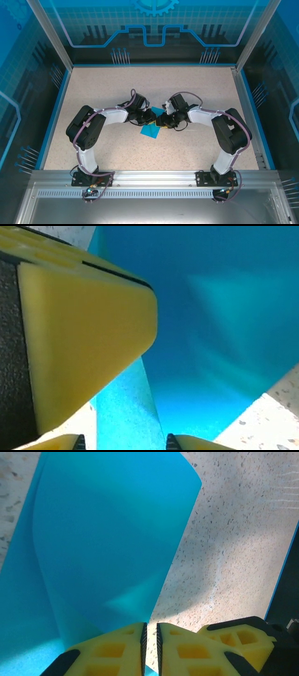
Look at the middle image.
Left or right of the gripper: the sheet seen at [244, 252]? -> Right
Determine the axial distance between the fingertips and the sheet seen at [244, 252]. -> Approx. 1.2 inches
